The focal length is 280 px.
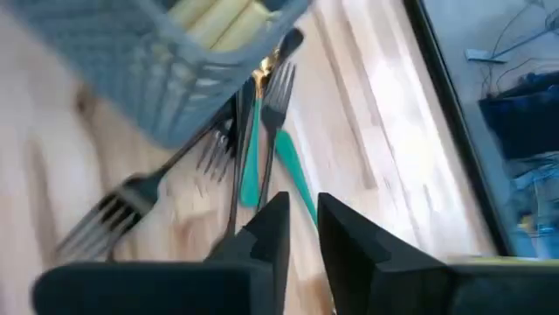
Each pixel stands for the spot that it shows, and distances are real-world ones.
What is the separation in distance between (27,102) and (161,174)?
0.094 meters

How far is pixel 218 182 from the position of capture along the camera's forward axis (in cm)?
22.9

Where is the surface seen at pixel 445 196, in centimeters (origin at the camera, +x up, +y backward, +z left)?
(-5.3, -37.2, -22.0)

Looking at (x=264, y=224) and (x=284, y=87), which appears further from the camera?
(x=284, y=87)

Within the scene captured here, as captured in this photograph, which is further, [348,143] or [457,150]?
[457,150]

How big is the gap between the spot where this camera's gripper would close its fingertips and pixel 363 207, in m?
0.207

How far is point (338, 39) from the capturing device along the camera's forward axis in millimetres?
346

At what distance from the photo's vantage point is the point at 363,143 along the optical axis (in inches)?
12.65

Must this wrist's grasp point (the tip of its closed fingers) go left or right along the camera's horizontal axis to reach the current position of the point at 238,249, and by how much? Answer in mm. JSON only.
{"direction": "left", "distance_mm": 19}

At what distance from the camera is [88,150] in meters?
0.192

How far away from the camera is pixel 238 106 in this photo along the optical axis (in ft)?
0.816

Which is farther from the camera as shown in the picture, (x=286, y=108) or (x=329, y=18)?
(x=329, y=18)

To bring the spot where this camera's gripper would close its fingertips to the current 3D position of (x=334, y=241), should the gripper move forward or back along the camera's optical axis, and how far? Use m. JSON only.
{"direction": "back", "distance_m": 0.029}

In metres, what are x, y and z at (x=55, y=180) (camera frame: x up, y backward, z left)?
(-0.015, -0.179, 0.141)

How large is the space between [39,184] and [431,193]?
0.390 m

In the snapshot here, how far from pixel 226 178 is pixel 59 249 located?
4.55 inches

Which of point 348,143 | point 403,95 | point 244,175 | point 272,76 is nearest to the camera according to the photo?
point 244,175

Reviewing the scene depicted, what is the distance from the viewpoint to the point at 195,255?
0.682 feet

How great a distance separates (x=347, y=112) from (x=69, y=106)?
0.256 metres

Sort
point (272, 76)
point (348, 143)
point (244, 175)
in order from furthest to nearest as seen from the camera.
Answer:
point (348, 143) → point (272, 76) → point (244, 175)

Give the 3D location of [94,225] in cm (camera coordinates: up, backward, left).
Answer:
(-4.4, -18.2, 11.8)

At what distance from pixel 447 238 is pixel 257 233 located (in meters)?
0.364

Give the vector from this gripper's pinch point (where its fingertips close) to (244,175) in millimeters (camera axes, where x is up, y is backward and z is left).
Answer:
(3, -126, 38)

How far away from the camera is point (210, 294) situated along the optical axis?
0.035 metres

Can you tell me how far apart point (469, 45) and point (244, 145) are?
2539 millimetres

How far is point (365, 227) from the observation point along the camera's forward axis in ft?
0.247

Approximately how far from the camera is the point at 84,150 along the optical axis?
0.626ft
